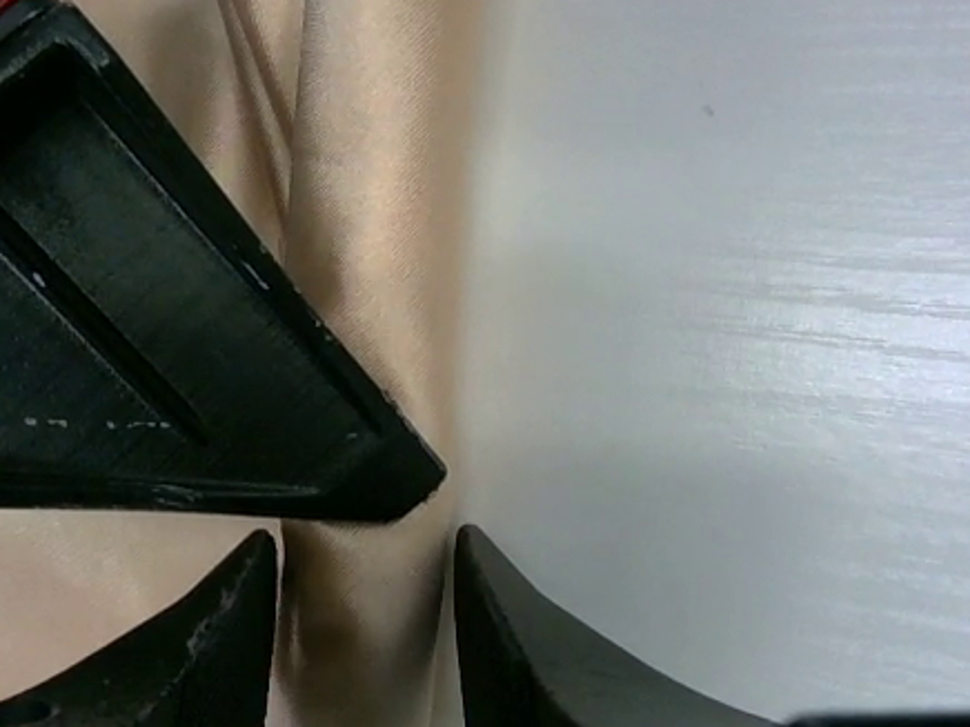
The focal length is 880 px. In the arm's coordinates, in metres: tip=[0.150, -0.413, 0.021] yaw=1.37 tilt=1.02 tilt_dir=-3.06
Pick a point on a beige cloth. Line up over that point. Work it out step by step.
Beige cloth: pixel (299, 32)
Spot straight below the gripper: (358, 546)
Error right in the picture ≈ -0.014 m
Error up in the picture ≈ 0.097 m
Picture right, in the arm's axes = (cos(yaw), sin(yaw)) = (cos(1.37), sin(1.37)) = (0.199, 0.980)
Picture up, in the arm's axes = (-sin(yaw), cos(yaw)) = (-0.980, 0.199)
Move = error right · picture right + error up · picture up = -0.014 · (0.199, 0.980) + 0.097 · (-0.980, 0.199) = (-0.098, 0.006) m
New position = tip + move = (0.150, -0.413) + (-0.098, 0.006) = (0.052, -0.407) m
Distance to move = √((-0.098)² + 0.006²) = 0.098 m
Lined up already (within 0.02 m)? 0.098 ≥ 0.02, so no
